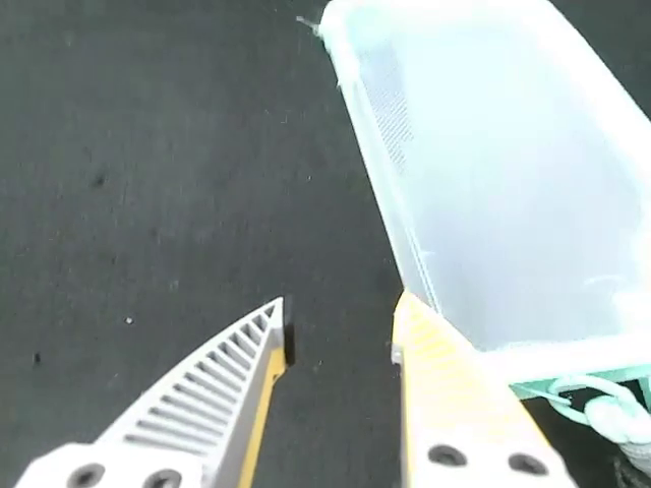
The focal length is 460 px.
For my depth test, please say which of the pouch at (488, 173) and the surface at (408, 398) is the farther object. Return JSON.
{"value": "pouch at (488, 173)"}
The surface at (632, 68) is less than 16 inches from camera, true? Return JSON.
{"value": true}
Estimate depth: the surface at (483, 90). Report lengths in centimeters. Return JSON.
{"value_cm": 22.5}
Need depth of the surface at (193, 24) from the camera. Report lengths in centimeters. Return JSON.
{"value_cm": 24.5}
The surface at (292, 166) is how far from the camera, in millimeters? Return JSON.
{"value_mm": 220}
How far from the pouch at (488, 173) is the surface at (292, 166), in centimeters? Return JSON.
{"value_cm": 9.2}
